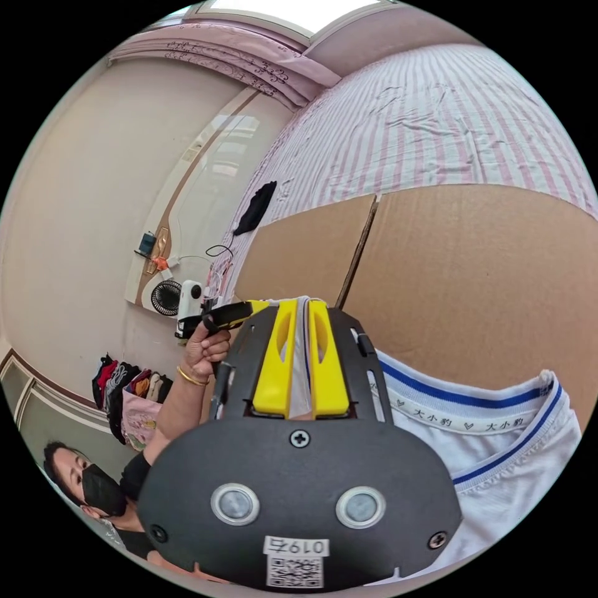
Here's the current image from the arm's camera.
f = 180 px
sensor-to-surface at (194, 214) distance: 36 inches.
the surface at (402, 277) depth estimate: 6 inches.
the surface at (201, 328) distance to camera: 10 inches.
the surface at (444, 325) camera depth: 4 inches.
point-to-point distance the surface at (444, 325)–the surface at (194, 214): 48 inches.
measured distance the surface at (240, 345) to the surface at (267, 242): 16 inches.
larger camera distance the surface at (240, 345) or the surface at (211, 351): The surface at (211, 351).
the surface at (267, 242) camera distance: 18 inches.
